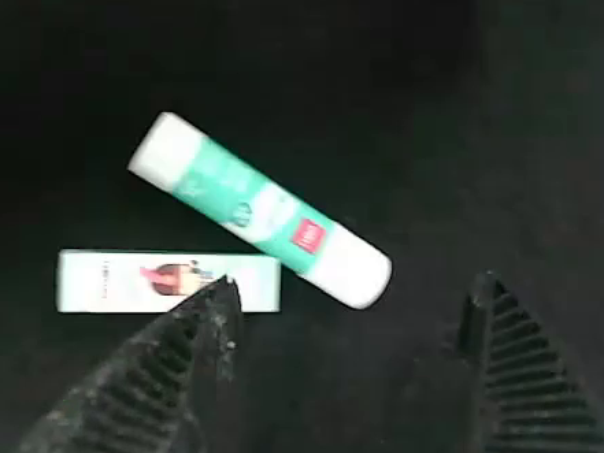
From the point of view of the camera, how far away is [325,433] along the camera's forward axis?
0.20 metres

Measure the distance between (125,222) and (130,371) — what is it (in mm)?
89

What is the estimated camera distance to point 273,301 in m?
0.19

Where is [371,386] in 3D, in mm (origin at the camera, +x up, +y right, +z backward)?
(-53, 23, -209)

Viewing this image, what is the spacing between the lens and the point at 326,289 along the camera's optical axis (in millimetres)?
199

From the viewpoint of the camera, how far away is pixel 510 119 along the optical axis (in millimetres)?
231

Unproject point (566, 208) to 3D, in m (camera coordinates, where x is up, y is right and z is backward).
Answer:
(0.007, 0.101, -0.239)

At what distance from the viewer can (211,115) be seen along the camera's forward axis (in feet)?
0.63

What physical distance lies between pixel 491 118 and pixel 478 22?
0.116ft

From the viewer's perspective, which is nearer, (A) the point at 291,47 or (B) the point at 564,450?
(B) the point at 564,450

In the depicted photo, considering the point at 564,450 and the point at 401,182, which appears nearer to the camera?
the point at 564,450

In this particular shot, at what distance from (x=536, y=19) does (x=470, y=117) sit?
0.05 m

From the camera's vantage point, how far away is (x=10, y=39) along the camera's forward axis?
0.573 ft

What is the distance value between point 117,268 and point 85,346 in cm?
2.4

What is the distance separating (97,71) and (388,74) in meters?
0.10

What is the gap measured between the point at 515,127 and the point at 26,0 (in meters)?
0.17

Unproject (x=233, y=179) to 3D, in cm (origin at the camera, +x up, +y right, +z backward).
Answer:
(1.4, -2.0, -18.1)

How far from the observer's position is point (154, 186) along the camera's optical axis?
0.19 meters

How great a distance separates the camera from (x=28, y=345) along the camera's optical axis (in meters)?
0.17

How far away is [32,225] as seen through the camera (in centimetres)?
17.5
